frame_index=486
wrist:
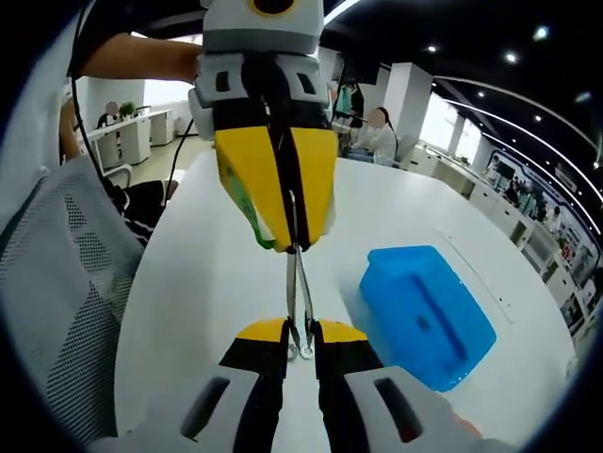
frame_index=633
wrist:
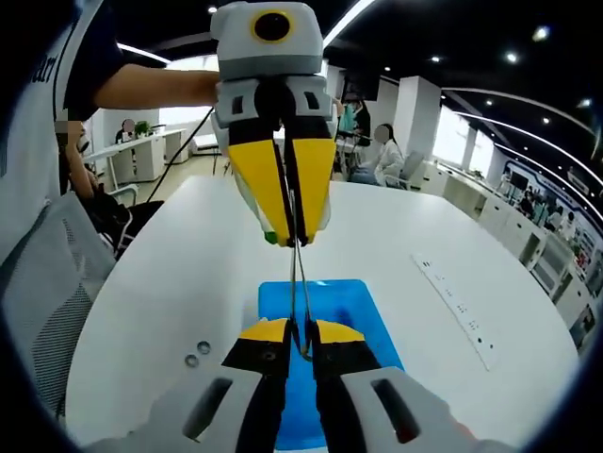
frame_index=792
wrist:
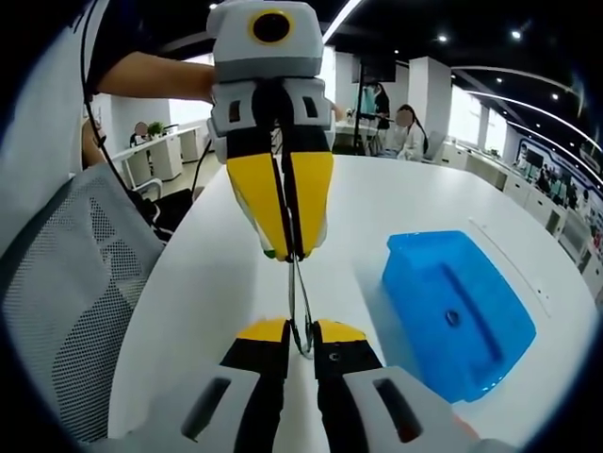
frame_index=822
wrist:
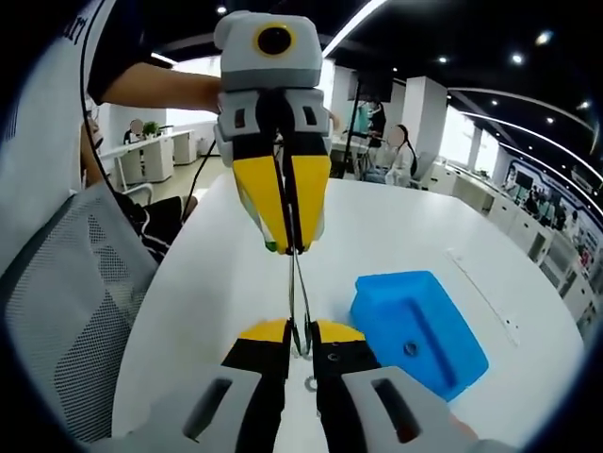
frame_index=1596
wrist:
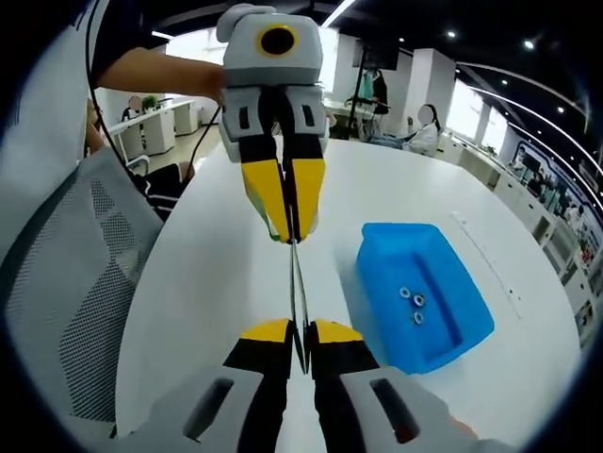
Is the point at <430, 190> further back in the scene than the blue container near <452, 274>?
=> yep
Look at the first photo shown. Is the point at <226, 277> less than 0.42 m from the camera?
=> yep
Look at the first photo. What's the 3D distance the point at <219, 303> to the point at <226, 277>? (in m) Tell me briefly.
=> Measured in 3D, the distance from the point at <219, 303> to the point at <226, 277> is 0.034 m.
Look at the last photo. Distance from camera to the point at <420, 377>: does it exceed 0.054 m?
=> yep
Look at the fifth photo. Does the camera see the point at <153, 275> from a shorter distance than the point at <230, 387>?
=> nope
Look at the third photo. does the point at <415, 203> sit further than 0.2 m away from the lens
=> yep
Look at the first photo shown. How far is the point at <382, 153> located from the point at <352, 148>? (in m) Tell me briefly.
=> As the crow flies, the point at <382, 153> to the point at <352, 148> is 0.393 m.
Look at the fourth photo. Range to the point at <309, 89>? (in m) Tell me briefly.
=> In camera coordinates, the point at <309, 89> has a depth of 0.129 m.
